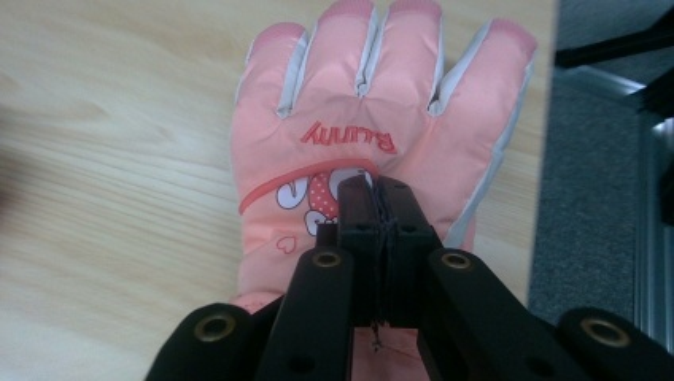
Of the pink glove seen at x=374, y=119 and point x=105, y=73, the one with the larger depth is point x=105, y=73.
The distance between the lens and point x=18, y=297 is 14.0 centimetres.
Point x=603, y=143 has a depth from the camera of 93.9 centimetres.
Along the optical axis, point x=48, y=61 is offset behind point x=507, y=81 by 5.2 centimetres.
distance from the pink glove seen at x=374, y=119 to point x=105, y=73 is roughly 15.0 centimetres
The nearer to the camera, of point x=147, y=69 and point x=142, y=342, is point x=142, y=342.
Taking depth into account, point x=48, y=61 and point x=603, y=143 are 116.5 centimetres apart.
